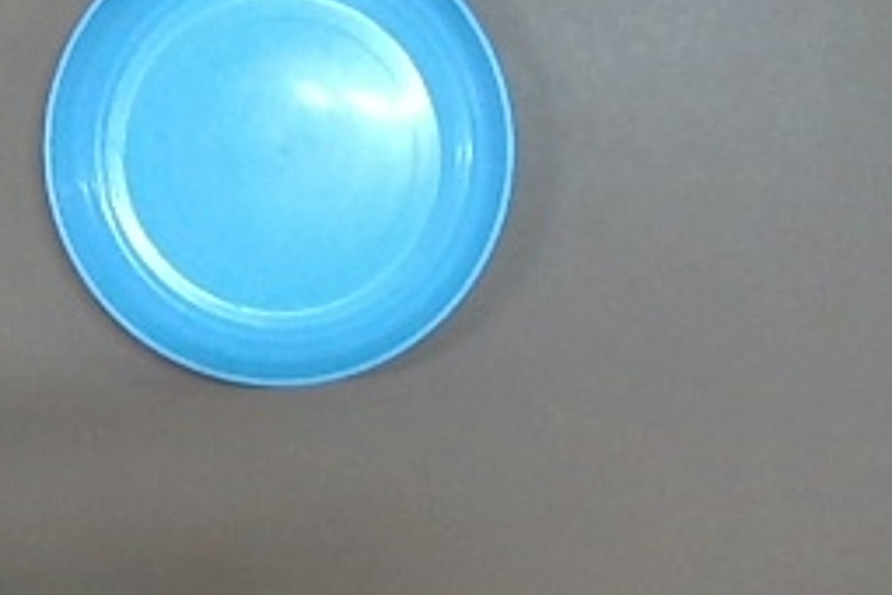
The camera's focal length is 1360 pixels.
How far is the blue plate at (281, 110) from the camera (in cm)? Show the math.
Physical span: about 19.7 cm
Edges: (47, 148), (512, 148)
Span in pixels = 512 - 47 = 465 px
Distance = focal length * physical span / span in pixels = 1360 * 19.7 / 465 = 57.6 cm
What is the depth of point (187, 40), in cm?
58.0
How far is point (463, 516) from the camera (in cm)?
60.7
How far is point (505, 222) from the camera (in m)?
0.590
